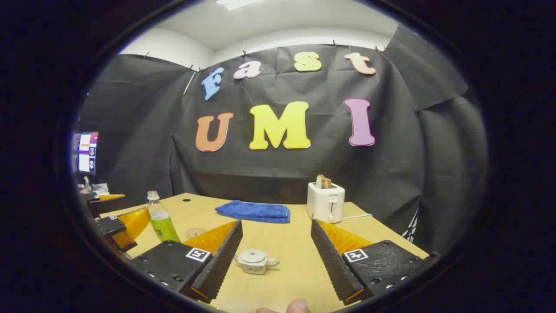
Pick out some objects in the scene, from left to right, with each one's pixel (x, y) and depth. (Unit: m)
blue letter F: [209, 83], 0.918 m
blue towel: [238, 209], 0.618 m
pink letter: [249, 69], 0.844 m
yellow letter M: [292, 120], 0.749 m
white toaster: [326, 205], 0.485 m
pink letter: [361, 135], 0.627 m

